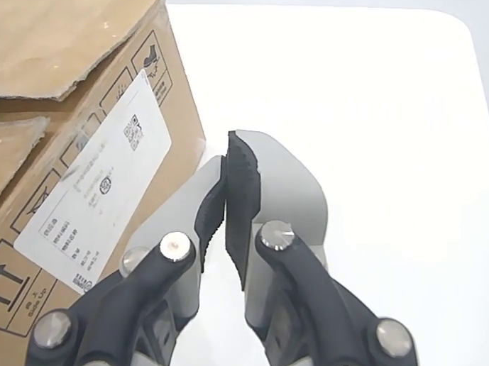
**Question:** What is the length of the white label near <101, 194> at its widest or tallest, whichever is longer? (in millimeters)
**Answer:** 125 millimeters.

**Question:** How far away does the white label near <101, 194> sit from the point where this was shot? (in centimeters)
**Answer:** Approximately 20.1 centimeters.

